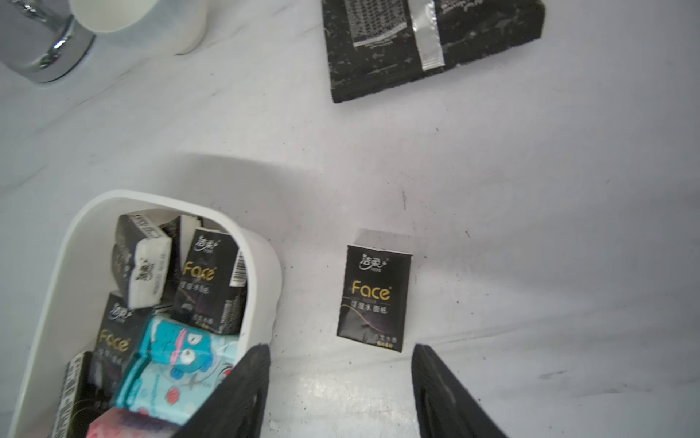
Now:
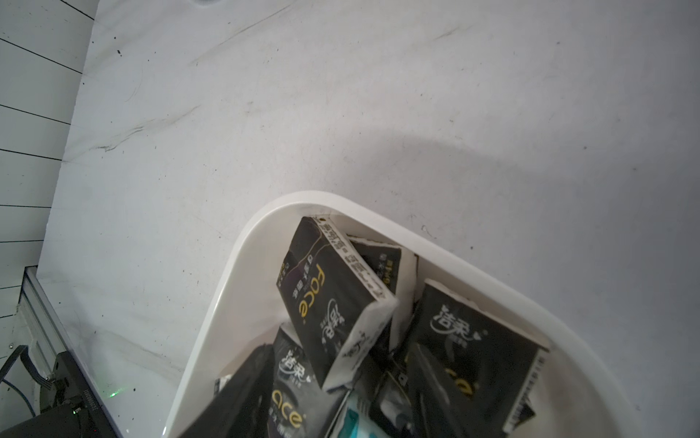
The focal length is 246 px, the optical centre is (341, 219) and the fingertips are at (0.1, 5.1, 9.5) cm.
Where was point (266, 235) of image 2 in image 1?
[90, 231]
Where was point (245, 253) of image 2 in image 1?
[72, 245]
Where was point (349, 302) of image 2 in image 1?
[135, 245]
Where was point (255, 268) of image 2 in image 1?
[86, 260]
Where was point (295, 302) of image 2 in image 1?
[116, 269]
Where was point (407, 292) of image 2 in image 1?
[189, 240]
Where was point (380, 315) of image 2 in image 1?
[156, 247]
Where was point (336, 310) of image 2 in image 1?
[130, 253]
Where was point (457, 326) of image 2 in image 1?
[208, 244]
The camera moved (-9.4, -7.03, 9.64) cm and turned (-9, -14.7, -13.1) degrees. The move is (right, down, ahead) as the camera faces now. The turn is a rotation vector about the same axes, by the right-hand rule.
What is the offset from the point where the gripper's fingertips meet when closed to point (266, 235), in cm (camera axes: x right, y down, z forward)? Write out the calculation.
In image 1: (90, 231)
Lens distortion: small
Without the rotation = (90, 231) rotated by (9, 14.7, 13.1) degrees = (197, 152)
Disparity in y = 152 - 235 = -83 px
Pixels from centre = 152 - 219 = -67 px
Depth = (focal length * move down - pixels from centre * move ahead) / disparity = (246 * (-7.03) - (-67) * 9.64) / (-83) = (-1729.38 - (-645.88)) / (-83) = -1083.5 / (-83) = 13.1 cm
Right of the camera = (x - centre x) * depth / focal length = (266 - 341) * 13.1 / 246 = -4.0 cm
Down from the camera = (y - centre y) * depth / focal length = (235 - 219) * 13.1 / 246 = 0.9 cm
From the fingertips = (right, down, depth) - fingertips = (-4.0, 0.9, 13.1) - (0.1, 5.1, 9.5) = (-4.1, -4.2, 3.6) cm
Between the fingers? no
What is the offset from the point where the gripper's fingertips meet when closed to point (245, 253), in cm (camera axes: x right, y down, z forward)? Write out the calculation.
In image 1: (72, 245)
Lens distortion: small
Without the rotation = (72, 245) rotated by (9, 14.7, 13.1) degrees = (184, 161)
Disparity in y = 161 - 253 = -92 px
Pixels from centre = 161 - 219 = -58 px
Depth = (focal length * move down - pixels from centre * move ahead) / disparity = (246 * (-7.03) - (-58) * 9.64) / (-92) = (-1729.38 - (-559.12)) / (-92) = -1170.26 / (-92) = 12.7 cm
Right of the camera ~ -5.0 cm
Down from the camera ~ 1.6 cm
From the fingertips = (right, down, depth) - fingertips = (-5.0, 1.6, 12.7) - (0.1, 5.1, 9.5) = (-5.1, -3.5, 3.2) cm
Between the fingers? no
